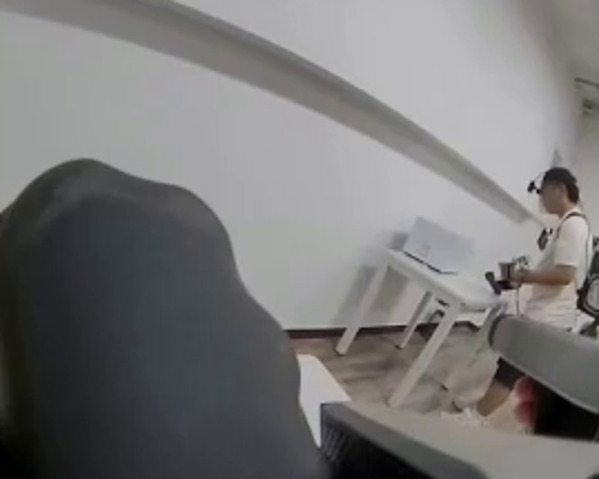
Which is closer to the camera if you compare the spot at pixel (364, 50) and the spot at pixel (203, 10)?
the spot at pixel (203, 10)

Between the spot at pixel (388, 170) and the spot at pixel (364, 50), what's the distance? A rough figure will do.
0.7 m

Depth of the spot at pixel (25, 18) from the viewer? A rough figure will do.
0.7 m

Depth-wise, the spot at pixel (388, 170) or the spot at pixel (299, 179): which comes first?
the spot at pixel (299, 179)

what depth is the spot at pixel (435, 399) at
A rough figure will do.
2.0 m

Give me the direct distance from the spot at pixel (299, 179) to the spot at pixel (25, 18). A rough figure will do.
1.3 m

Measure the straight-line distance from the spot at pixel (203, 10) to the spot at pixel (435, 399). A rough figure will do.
2.3 m

